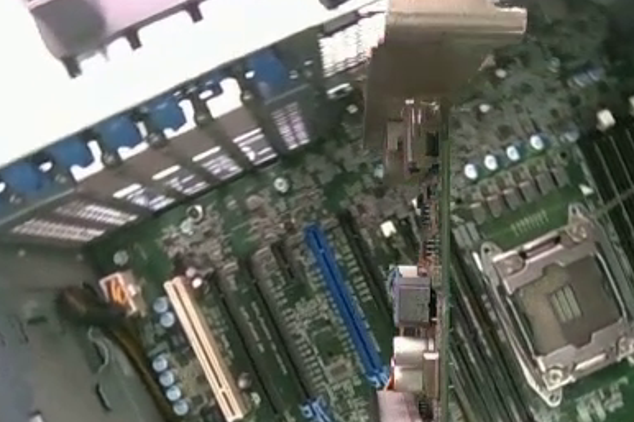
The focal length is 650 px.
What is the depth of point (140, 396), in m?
0.353
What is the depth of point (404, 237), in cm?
36.6
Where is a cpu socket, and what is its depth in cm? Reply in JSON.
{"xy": [564, 301], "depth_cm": 37.1}
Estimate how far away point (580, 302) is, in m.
0.370
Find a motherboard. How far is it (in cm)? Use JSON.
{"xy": [611, 404], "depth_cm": 37.5}
